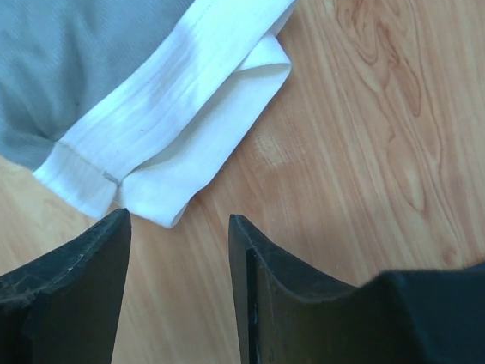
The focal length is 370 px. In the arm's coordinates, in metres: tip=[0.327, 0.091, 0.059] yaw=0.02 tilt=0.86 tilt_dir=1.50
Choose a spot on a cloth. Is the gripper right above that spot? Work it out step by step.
Cloth: at (119, 68)
Spot straight below the gripper: (175, 213)
Gap right in the picture ≈ -0.024 m
Gap up in the picture ≈ 0.065 m
Picture right, in the arm's axes = (cos(yaw), sin(yaw)) = (cos(0.02), sin(0.02)) = (1.000, 0.020)
Picture up, in the arm's axes = (-sin(yaw), cos(yaw)) = (-0.020, 1.000)
Move = gap right * picture right + gap up * picture up = -0.024 * (1.000, 0.020) + 0.065 * (-0.020, 1.000) = (-0.025, 0.065) m
New position = tip + move = (0.327, 0.091) + (-0.025, 0.065) = (0.302, 0.156) m
Distance to move = sqrt((-0.025)^2 + 0.065^2) = 0.070 m
Lined up (within 0.02 m)? 0.070 >= 0.02, so no
